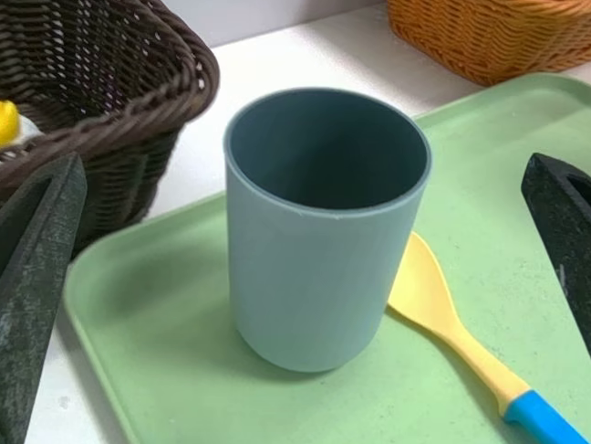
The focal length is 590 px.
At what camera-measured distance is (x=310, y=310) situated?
221 millimetres

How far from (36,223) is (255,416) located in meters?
0.172

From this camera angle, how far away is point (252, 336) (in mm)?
250

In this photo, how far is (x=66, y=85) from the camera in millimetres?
355

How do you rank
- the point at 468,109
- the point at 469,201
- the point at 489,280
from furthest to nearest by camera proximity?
1. the point at 468,109
2. the point at 469,201
3. the point at 489,280

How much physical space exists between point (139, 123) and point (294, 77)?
0.229 m

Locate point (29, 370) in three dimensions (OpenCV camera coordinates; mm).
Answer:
(-41, 23, 88)

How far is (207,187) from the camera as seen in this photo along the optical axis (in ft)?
1.115

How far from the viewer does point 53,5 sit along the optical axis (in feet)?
1.105

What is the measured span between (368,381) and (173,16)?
19.7 cm

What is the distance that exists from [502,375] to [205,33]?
32.0 centimetres

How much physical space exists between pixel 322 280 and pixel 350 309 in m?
0.024

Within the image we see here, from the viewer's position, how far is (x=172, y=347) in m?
0.263

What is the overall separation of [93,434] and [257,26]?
343mm

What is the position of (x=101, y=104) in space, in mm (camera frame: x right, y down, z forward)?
(-115, -69, 337)

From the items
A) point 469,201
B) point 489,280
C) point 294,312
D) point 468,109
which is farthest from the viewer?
point 468,109

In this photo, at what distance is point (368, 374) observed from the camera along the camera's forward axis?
10.39 inches

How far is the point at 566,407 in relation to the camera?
265mm

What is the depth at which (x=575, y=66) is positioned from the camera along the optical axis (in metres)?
0.469

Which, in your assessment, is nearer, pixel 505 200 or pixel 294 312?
pixel 294 312

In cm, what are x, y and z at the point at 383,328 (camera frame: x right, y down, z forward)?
(4.0, 4.9, 28.2)

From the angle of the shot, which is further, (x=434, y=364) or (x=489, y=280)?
(x=489, y=280)

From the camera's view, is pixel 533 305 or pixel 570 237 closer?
pixel 570 237
